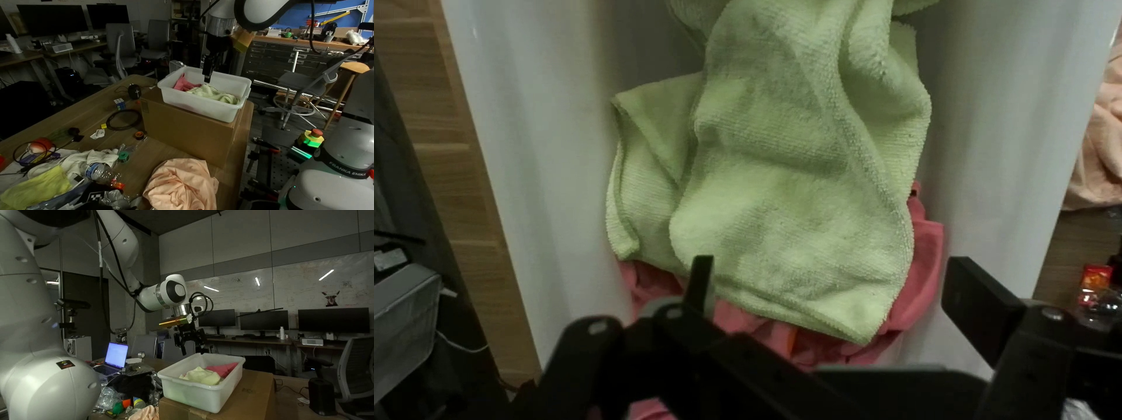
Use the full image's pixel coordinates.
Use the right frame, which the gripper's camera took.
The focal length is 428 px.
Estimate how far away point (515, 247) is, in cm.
23.9
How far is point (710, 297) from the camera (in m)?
0.134
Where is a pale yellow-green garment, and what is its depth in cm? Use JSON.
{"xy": [794, 146], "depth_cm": 24.4}
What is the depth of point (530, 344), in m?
0.801
